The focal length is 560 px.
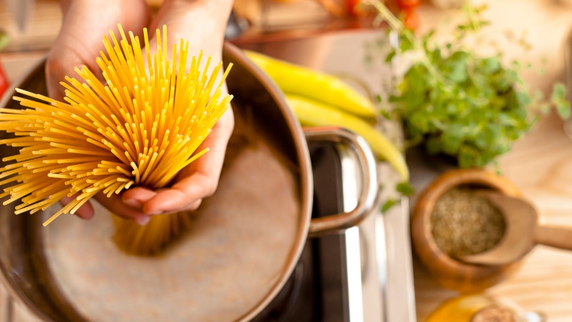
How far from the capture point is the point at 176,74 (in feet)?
1.10

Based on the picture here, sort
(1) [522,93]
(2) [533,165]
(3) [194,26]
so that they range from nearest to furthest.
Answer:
(3) [194,26], (1) [522,93], (2) [533,165]

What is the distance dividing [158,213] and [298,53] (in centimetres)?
33

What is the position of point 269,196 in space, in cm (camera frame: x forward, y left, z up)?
(47, 1, -3)

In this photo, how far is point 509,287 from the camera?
660mm

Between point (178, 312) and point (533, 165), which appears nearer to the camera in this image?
point (178, 312)

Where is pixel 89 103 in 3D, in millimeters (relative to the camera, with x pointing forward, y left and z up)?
(302, 106, 31)

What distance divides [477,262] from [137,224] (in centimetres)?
34

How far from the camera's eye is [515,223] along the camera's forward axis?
57 centimetres

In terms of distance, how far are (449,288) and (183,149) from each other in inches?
15.9

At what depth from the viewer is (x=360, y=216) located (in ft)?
1.44

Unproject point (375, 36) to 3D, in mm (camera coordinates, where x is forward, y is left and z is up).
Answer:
(640, -104, 144)

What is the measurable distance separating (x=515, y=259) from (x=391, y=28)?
284 mm

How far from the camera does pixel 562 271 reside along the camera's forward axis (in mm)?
658

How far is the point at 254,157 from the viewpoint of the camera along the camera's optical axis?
1.59ft

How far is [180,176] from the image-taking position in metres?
0.40

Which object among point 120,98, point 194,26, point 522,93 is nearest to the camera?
point 120,98

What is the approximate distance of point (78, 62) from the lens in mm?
400

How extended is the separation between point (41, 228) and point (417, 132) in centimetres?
38

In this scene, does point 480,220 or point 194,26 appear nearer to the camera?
point 194,26

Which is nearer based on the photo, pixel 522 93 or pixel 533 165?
pixel 522 93

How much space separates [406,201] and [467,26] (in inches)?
7.6

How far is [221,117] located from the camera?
409 millimetres
